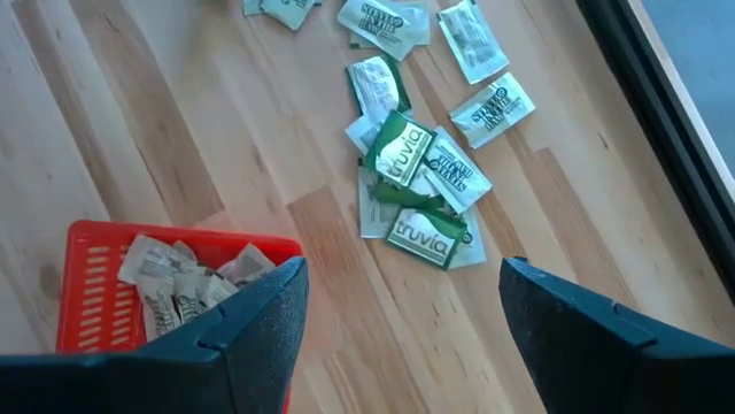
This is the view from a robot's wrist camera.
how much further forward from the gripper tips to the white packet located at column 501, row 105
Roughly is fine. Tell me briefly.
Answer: About 197mm, forward only.
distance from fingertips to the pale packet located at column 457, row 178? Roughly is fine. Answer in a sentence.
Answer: The fingertips are 188mm from the pale packet located at column 457, row 178.
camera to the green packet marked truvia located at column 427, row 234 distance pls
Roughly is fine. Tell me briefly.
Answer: Depth: 284mm.
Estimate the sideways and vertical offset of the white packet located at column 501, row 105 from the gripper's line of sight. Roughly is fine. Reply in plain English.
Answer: 87mm to the right and 30mm up in the gripper's own frame.
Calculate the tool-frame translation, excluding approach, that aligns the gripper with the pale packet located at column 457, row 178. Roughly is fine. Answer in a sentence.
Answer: The in-plane displacement from the gripper axis to the pale packet located at column 457, row 178 amounts to 54mm to the right and 23mm down.
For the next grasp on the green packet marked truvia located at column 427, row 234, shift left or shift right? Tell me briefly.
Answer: Right, that's it.
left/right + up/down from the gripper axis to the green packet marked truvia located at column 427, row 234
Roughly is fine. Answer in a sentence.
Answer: In the gripper's own frame, pointing the fingers straight at the green packet marked truvia located at column 427, row 234 calls for a shift of 31mm to the right and 63mm down.
